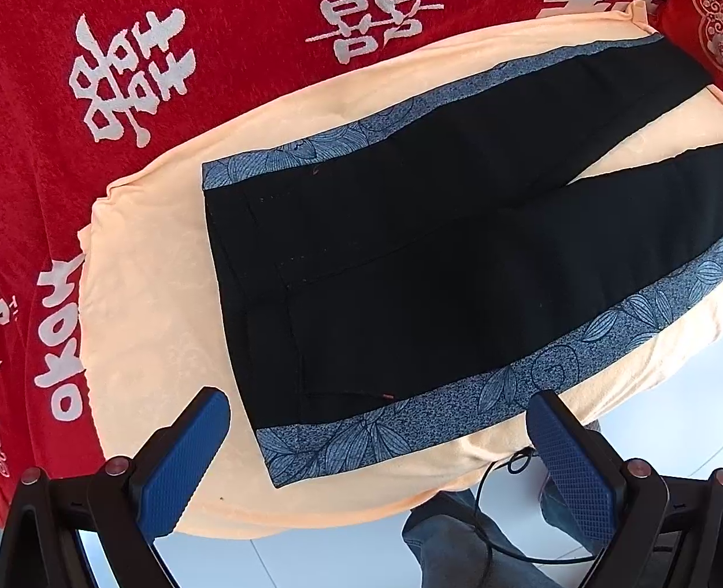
Camera distance of the spot at 130,77? -> It's roughly 324 mm from the lens.
Camera distance of the spot at 301,16? -> It's roughly 349 mm from the lens.
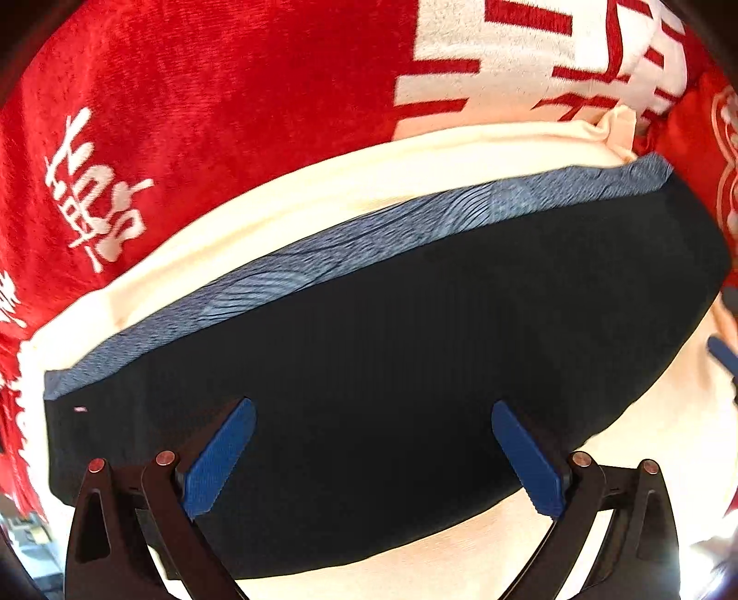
Camera distance of the spot at 473,228? -> It's roughly 187 mm from the lens.
Camera distance of the spot at 586,251? -> It's roughly 166 mm from the lens.
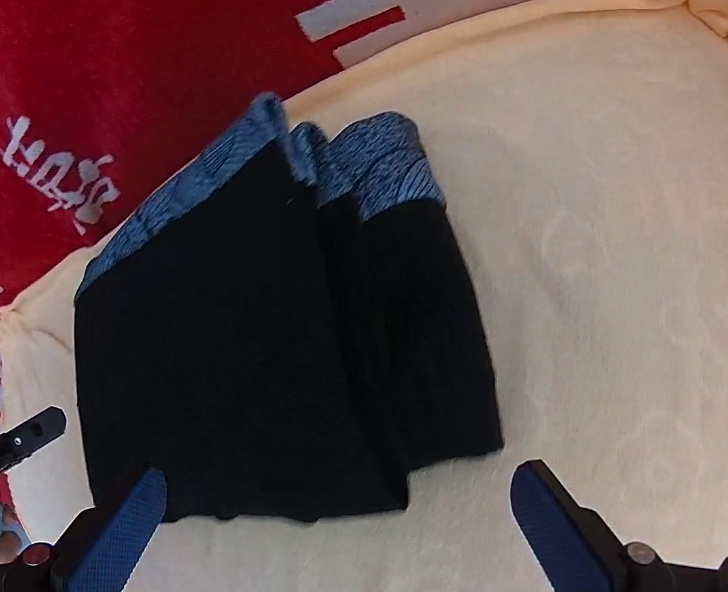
Camera distance of the spot at 593,561? -> It's roughly 61 mm from the lens.
Camera distance of the spot at 617,359? -> It's roughly 158 mm from the lens.
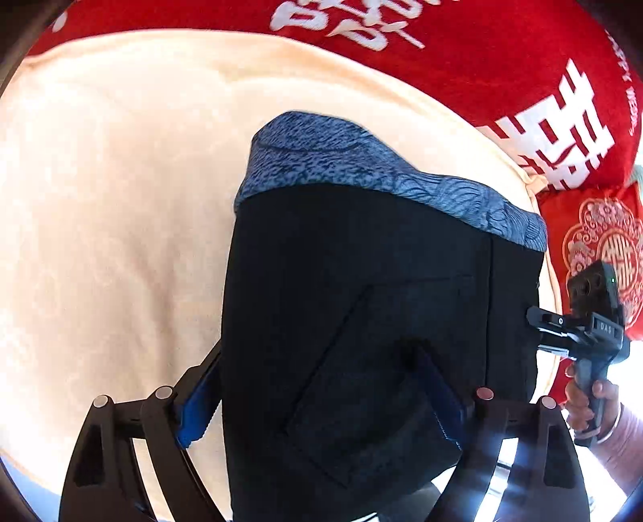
Camera distance of the spot at 372,357? -> It's roughly 91 mm from the lens.
Camera distance of the spot at 253,173? -> It's roughly 85 mm from the lens.
